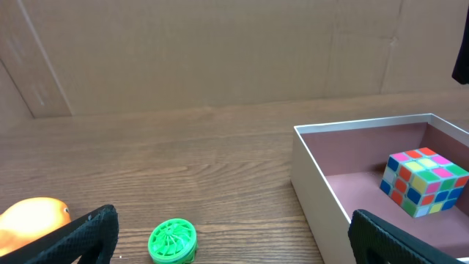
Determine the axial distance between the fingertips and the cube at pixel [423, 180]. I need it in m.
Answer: 0.138 metres
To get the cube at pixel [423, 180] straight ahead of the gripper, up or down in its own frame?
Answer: down
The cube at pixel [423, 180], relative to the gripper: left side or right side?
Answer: right
